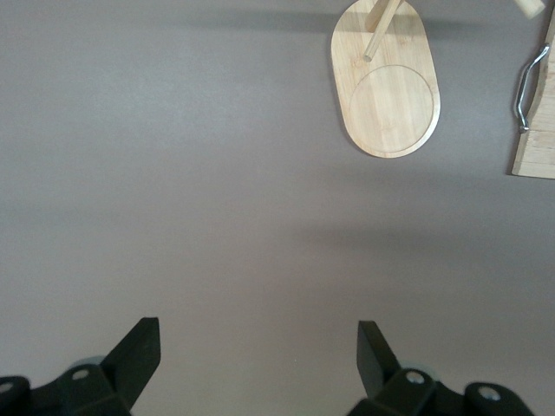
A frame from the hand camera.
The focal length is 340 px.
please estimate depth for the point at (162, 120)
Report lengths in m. 0.503
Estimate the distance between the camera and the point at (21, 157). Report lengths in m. 0.521
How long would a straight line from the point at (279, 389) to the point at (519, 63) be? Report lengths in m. 0.641
